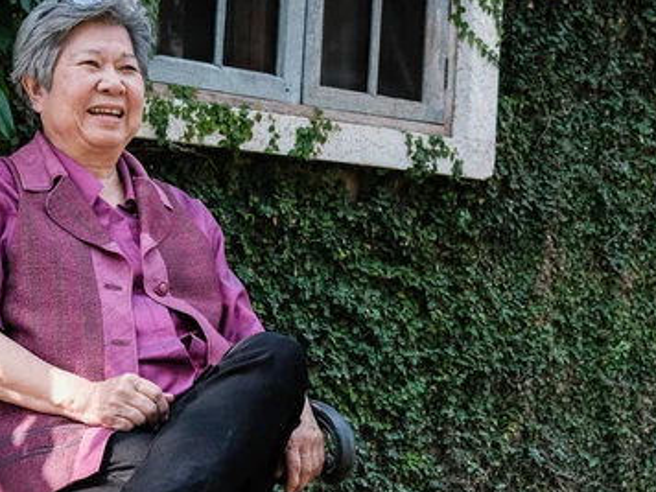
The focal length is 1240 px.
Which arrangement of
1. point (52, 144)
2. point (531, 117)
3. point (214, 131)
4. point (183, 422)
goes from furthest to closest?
1. point (531, 117)
2. point (214, 131)
3. point (52, 144)
4. point (183, 422)

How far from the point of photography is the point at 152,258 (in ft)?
8.82

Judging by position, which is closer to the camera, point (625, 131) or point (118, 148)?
point (118, 148)

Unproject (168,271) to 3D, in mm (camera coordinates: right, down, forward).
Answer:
(-348, 57, 2724)

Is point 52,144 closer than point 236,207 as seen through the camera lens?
Yes

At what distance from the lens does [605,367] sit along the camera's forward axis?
4.83 m

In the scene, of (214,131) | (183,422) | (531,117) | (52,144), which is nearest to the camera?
(183,422)

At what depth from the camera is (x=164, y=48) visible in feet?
13.3

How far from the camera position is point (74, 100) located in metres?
2.66

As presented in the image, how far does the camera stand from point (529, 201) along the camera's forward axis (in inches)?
181

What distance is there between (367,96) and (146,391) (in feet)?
7.43

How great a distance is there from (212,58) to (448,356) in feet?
4.38

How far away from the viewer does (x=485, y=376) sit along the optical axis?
4.53 m

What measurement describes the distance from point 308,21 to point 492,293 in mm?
1187

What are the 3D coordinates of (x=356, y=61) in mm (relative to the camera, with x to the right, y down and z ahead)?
(103, -661, 4458)

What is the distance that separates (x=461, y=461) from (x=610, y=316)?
886 mm

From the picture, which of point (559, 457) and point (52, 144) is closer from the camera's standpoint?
point (52, 144)

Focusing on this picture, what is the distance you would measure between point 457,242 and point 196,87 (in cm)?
111

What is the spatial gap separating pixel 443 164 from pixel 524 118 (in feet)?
1.53

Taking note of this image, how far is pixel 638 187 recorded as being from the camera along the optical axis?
16.1ft

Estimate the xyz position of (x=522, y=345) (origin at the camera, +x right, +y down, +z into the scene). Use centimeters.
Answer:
(73, 37, 462)

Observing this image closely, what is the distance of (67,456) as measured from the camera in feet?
7.66

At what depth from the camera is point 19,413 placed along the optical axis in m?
2.43
